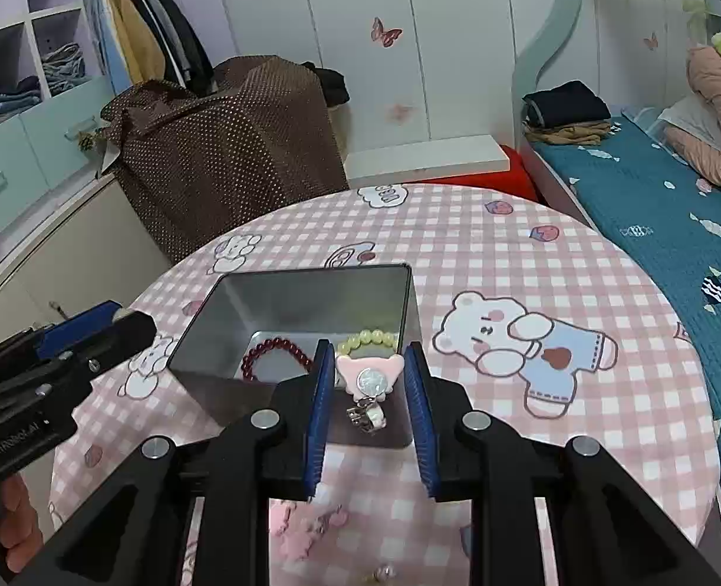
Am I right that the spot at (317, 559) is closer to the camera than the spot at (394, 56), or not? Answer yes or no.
yes
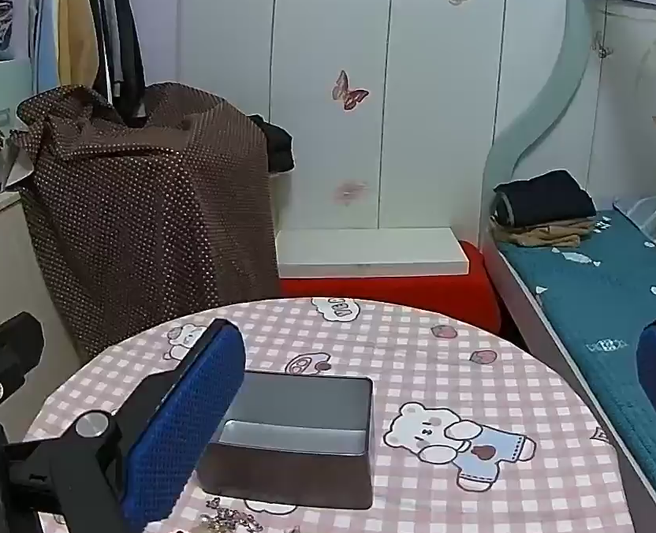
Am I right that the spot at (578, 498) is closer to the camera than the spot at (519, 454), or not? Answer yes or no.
yes
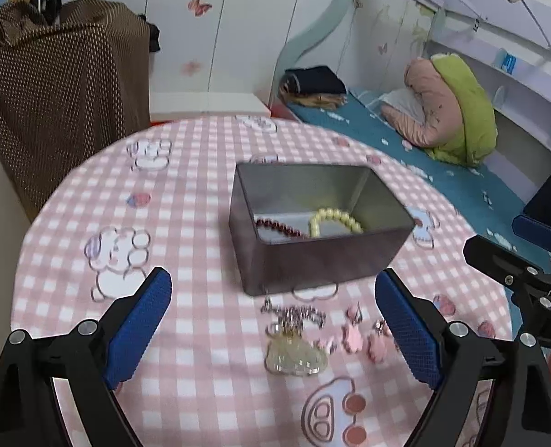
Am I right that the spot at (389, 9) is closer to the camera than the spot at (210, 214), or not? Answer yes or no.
no
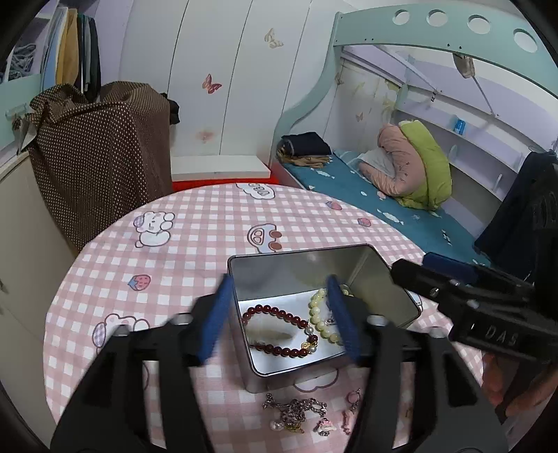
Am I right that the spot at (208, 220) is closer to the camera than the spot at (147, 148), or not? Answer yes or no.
yes
